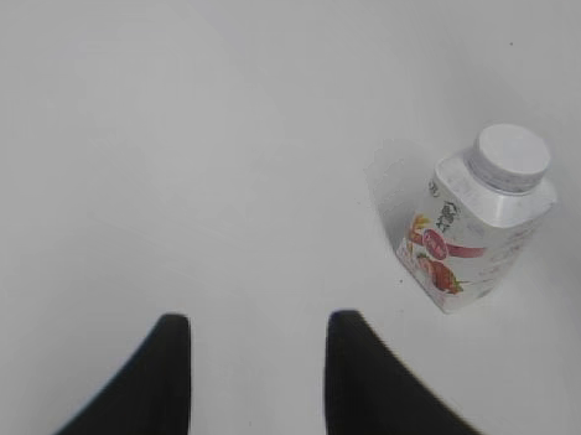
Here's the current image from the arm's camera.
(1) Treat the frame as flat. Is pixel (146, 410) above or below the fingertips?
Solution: below
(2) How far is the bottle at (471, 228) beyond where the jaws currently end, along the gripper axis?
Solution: 0.193 meters
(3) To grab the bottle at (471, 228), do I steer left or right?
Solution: right
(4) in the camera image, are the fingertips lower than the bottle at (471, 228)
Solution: yes
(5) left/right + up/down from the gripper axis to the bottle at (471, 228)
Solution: 0.116 meters to the right and 0.069 meters down
